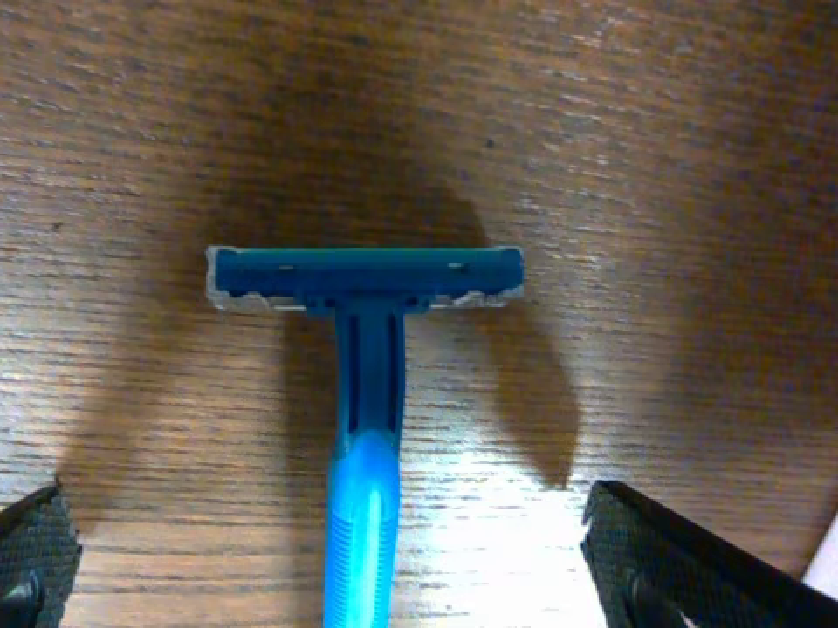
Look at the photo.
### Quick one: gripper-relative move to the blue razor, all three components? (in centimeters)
0 cm right, 4 cm up and 0 cm back to reach the blue razor.

